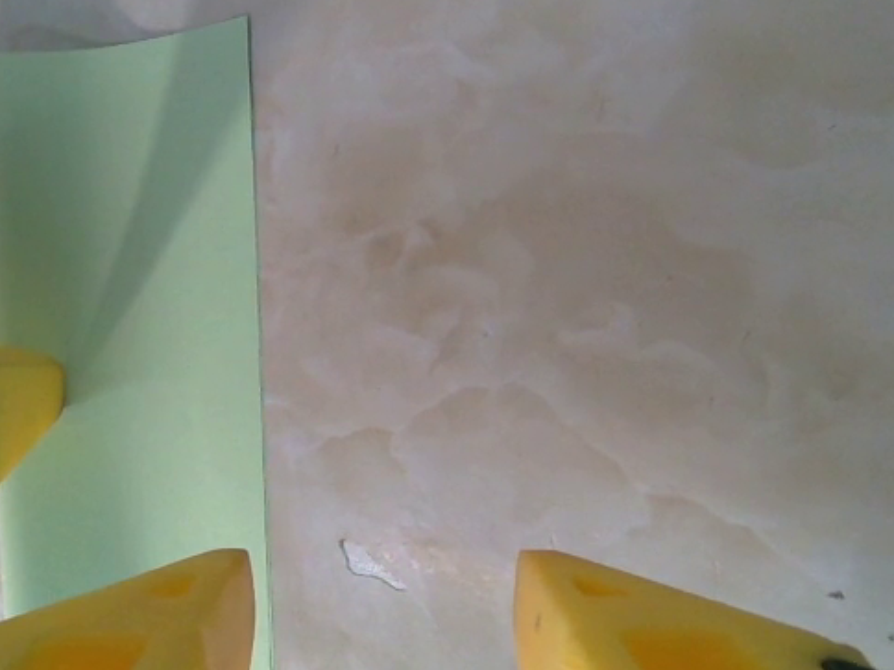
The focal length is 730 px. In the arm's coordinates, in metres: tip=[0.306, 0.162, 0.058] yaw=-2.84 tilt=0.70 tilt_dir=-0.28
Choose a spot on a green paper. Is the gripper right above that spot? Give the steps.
Green paper: at (115, 148)
Where the gripper would land: (535, 485)
Gap right in the image ≈ -0.114 m
Gap up in the image ≈ 0.070 m
Image right, in the arm's axes = (cos(yaw), sin(yaw)) = (cos(-2.84), sin(-2.84)) = (-0.955, -0.297)
Image up, in the arm's axes = (-sin(yaw), cos(yaw)) = (0.297, -0.955)
Move = gap right × image right + gap up × image up = -0.114 × (-0.955, -0.297) + 0.070 × (0.297, -0.955) = (0.130, -0.033) m
New position = tip + move = (0.306, 0.162) + (0.130, -0.033) = (0.436, 0.129) m
Length of the move = √(0.130² + (-0.033)²) = 0.134 m
Lined up (within 0.02 m)? 0.134 ≥ 0.02, so no
